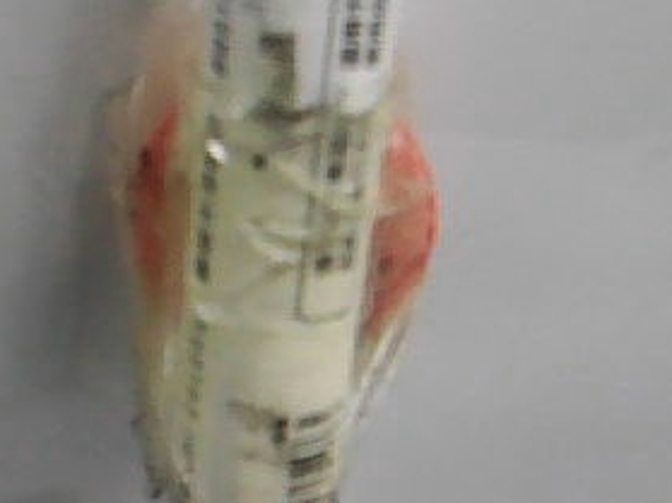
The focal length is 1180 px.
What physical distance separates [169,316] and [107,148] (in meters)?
0.030

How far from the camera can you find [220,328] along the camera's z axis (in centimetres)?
8.8

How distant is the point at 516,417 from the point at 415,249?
4.9 cm

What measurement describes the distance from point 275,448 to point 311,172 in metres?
0.022

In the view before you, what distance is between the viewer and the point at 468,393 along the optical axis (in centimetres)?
15.0

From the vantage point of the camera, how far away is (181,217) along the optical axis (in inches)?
3.50

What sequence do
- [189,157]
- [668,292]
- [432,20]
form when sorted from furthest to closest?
1. [668,292]
2. [432,20]
3. [189,157]

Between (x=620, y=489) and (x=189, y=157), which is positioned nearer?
(x=189, y=157)

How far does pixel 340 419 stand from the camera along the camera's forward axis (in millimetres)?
93

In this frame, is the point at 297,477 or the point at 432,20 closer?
the point at 297,477

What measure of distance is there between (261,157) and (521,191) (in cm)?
5.6

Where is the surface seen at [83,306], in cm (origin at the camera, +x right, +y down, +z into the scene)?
(-2.7, 0.6, 12.6)

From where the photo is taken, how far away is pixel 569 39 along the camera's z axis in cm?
12.3

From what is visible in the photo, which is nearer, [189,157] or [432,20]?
[189,157]

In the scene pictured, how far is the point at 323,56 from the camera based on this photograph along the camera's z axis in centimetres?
8.1

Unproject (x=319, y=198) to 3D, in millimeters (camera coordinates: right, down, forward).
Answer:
(-1, -4, 85)

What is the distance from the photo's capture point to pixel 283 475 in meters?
0.091

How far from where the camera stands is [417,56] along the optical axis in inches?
4.68

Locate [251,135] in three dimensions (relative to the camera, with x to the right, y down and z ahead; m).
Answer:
(-0.006, -0.008, 0.083)

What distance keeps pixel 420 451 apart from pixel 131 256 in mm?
66

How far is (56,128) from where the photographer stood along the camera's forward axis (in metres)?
0.113

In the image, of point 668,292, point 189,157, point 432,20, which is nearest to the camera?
point 189,157

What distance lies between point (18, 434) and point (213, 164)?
6.1 cm
